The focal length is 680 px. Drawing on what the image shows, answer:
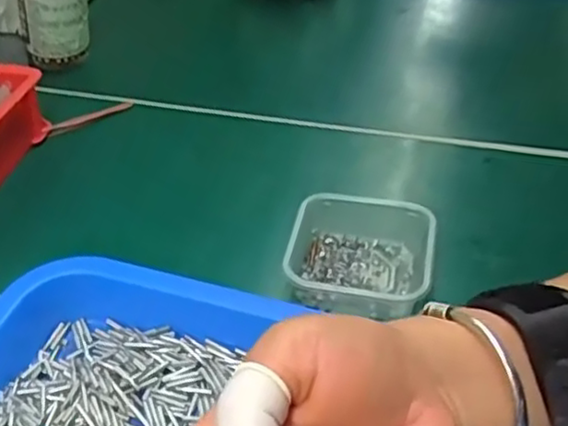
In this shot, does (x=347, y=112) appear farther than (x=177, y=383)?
Yes

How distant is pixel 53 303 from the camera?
1.234ft

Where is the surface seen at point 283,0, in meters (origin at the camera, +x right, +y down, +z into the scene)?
(-0.002, -0.231, 0.746)

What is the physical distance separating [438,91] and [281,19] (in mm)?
291

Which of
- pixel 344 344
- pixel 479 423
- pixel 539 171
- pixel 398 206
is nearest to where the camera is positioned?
pixel 344 344

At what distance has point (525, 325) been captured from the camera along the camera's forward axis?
0.861ft

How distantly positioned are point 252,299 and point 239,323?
15 mm

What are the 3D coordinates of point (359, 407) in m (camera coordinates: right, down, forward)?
(0.024, 0.062, 0.220)

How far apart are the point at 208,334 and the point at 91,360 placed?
65mm

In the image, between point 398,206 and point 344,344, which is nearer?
point 344,344

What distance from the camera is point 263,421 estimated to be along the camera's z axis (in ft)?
0.660

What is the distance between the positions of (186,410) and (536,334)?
17.2cm

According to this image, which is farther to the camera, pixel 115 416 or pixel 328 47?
pixel 328 47

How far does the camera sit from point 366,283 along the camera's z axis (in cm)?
41.5

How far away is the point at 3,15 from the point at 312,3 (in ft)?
1.080

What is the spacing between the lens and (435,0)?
0.830m

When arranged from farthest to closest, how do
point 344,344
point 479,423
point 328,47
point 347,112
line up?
point 347,112
point 328,47
point 479,423
point 344,344

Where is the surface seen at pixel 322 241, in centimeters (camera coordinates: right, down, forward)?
(2.4, 1.8, 43.9)

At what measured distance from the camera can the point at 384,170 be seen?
0.502 meters

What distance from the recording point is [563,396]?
0.227 m

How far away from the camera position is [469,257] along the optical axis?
42.8 centimetres

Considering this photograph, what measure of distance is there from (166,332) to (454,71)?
27.81 inches

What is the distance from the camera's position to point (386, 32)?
87.2cm
